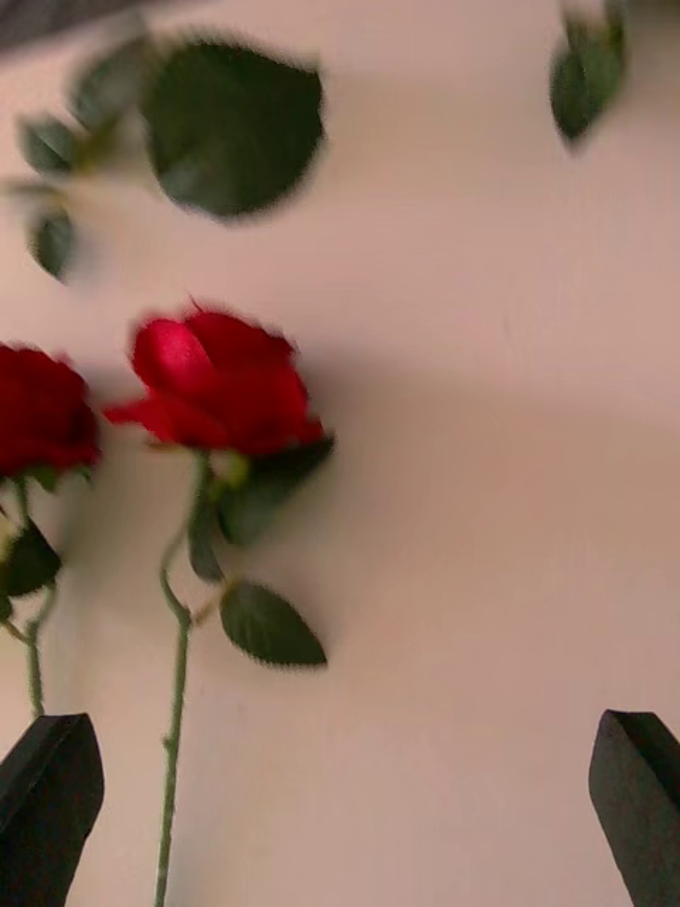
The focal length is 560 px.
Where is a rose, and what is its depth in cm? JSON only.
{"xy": [218, 379], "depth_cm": 21.3}
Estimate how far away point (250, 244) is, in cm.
29.5
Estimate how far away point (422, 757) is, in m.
0.25
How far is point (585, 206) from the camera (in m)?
0.26
